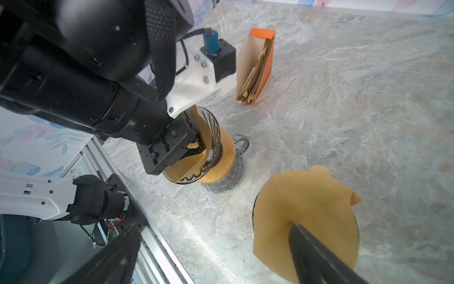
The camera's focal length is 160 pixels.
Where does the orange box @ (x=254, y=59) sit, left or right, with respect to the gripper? right
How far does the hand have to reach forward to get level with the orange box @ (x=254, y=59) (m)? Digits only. 0.37
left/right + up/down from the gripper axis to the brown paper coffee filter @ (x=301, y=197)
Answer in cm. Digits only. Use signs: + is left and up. -9, -3
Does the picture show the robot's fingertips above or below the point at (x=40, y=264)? above
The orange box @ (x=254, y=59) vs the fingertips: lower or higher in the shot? higher
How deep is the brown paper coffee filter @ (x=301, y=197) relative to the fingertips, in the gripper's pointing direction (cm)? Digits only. 6
